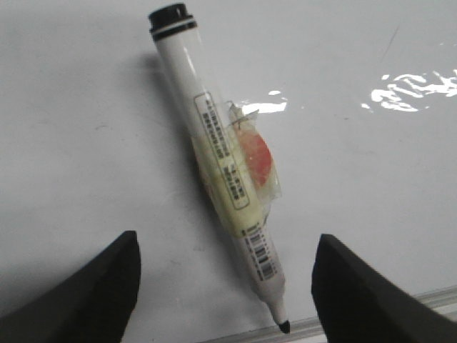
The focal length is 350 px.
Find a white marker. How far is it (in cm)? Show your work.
Pixel: (224, 169)
Endpoints: (203, 178), (245, 163)
Span in pixels = √((245 - 203)² + (178 - 163)²) = 45 px
Physical span ≈ 1.7 cm
Depth = focal length × physical span / span in pixels = 350 × 1.7 / 45 = 13.2 cm
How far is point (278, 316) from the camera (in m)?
0.152
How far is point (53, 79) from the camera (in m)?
0.133
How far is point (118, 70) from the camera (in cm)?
13.7
